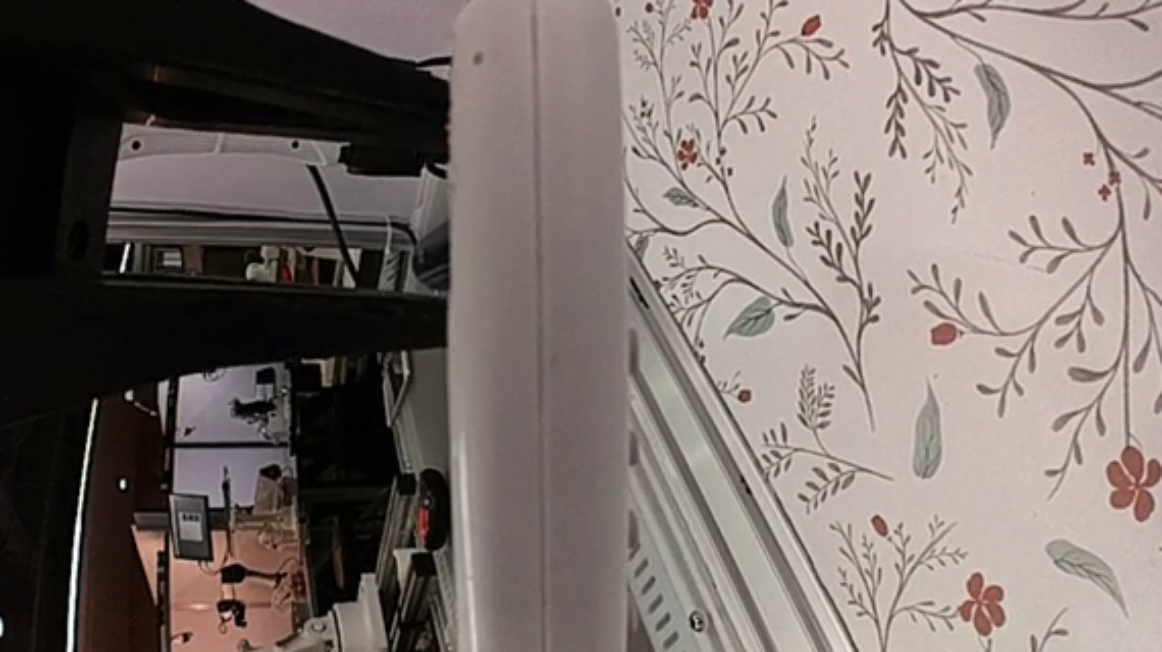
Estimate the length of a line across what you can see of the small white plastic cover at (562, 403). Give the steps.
Real span ≈ 1.6 cm
Endpoints: (451, 403), (626, 403)
Span in pixels = 626 - 451 = 175 px
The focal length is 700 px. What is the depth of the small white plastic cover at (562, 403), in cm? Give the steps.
Depth = focal length * real span / span in pixels = 700 * 1.6 / 175 = 6.4 cm
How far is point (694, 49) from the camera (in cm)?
31.7
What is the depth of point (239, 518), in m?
3.20
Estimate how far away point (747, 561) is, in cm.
28.1
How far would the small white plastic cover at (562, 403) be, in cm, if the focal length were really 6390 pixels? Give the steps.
Depth = focal length * real span / span in pixels = 6390 * 1.6 / 175 = 58.4 cm
